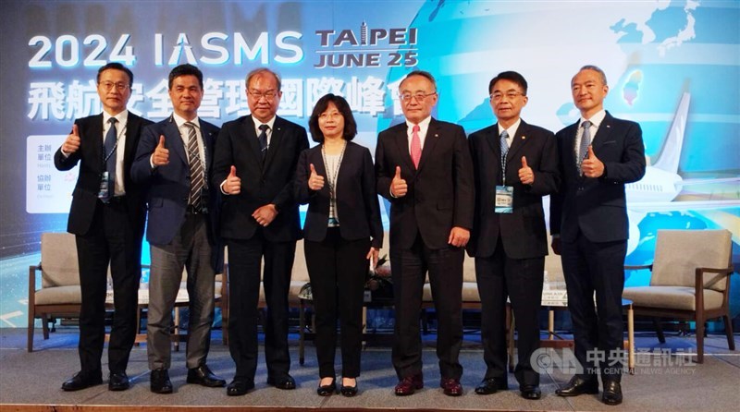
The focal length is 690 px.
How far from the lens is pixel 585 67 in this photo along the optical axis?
3.42 metres

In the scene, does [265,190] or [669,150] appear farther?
[669,150]

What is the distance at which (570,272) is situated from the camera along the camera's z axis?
11.4 ft

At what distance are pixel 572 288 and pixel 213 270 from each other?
1869mm

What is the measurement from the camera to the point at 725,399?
3510mm

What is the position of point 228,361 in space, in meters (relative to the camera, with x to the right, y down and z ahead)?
(-0.95, 1.04, 4.62)

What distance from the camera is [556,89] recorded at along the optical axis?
19.3 ft

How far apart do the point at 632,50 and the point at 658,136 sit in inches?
30.0

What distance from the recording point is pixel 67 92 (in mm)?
6266

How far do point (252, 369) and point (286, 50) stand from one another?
338cm

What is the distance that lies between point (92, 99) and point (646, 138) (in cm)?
490

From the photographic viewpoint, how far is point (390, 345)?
485 cm

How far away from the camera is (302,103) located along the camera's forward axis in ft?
19.9

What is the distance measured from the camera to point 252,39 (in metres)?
6.12

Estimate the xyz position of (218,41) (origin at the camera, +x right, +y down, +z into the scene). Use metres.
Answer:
(-1.35, -1.47, 6.14)

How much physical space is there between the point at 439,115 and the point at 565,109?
3.50 ft

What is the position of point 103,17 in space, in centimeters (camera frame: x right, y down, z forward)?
(-242, -171, 625)

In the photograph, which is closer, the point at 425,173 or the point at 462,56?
the point at 425,173

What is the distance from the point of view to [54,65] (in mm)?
6281

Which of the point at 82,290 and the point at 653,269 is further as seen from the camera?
the point at 653,269

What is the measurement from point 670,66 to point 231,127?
4021 mm
